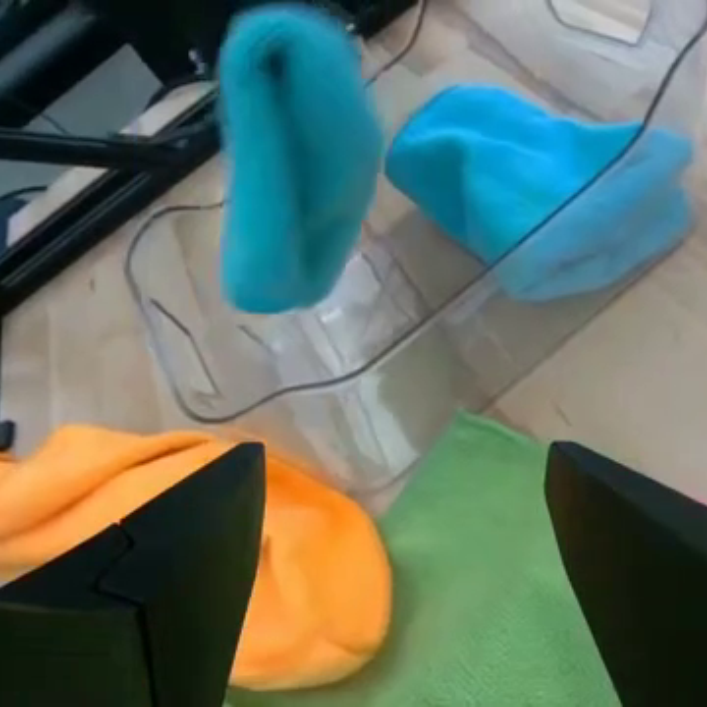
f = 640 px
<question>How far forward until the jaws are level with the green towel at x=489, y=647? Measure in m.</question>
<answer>~0.059 metres.</answer>
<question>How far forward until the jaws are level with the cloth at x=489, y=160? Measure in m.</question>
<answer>~0.232 metres.</answer>
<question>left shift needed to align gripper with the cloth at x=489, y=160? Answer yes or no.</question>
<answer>No.</answer>
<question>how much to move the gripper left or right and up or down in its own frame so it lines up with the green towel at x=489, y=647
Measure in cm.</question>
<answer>3.2 centimetres right; 9.9 centimetres down.</answer>
